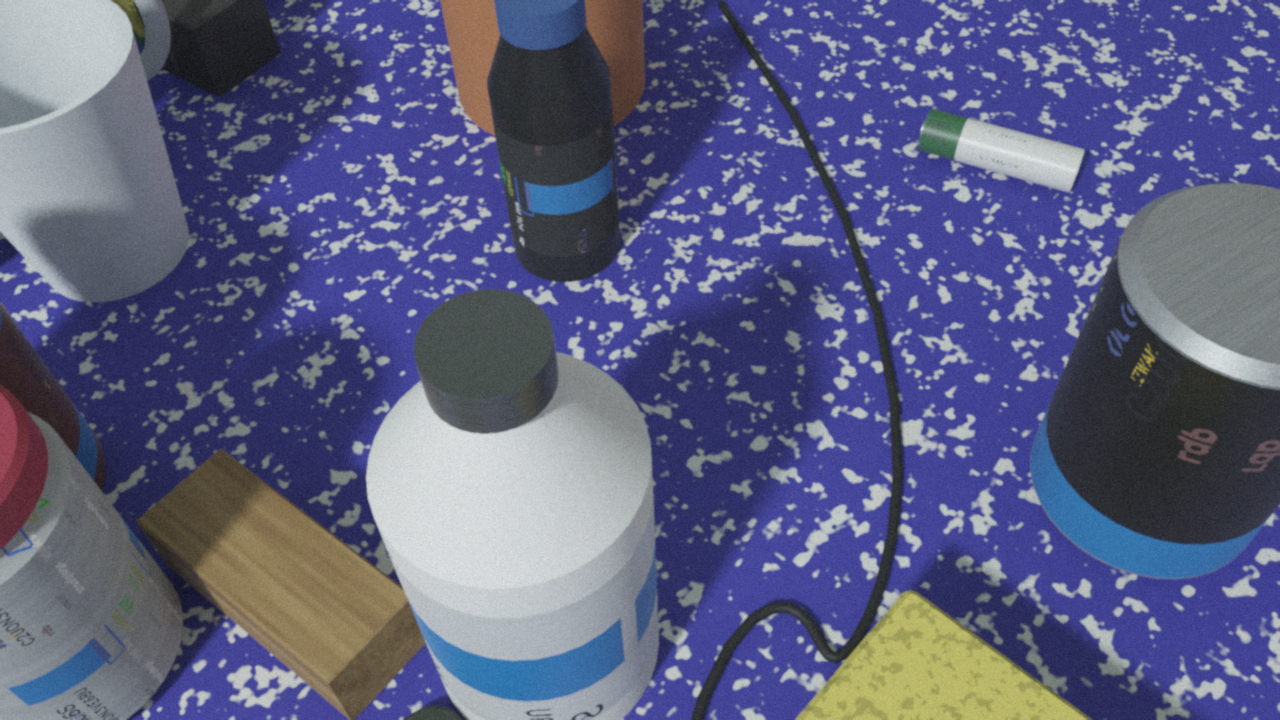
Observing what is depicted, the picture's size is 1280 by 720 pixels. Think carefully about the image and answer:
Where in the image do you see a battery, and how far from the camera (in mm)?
(1000, 150), 476 mm

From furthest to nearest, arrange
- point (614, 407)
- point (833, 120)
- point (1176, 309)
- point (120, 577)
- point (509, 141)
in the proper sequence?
1. point (833, 120)
2. point (509, 141)
3. point (120, 577)
4. point (1176, 309)
5. point (614, 407)

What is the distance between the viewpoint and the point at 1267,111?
50.8cm

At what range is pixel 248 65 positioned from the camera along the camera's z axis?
0.540 metres

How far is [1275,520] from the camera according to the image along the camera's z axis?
383 millimetres

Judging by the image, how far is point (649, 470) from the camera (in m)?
0.278

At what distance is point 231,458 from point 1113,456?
0.274 metres

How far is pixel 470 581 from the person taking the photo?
0.261m

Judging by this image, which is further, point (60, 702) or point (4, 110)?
point (4, 110)

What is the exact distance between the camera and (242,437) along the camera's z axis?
417mm

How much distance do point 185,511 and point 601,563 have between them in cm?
16.2

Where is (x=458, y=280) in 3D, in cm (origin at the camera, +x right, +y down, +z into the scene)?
(-7.3, -3.2, 46.1)

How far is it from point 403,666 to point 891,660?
15.0cm

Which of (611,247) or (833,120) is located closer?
(611,247)

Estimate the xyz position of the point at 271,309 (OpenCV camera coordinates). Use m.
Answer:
(-0.146, -0.020, 0.454)

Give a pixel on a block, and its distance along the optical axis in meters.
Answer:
[286,582], 0.345 meters

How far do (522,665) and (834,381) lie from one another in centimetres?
17.9

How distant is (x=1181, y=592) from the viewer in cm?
36.8

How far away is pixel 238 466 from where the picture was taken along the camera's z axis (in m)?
0.371
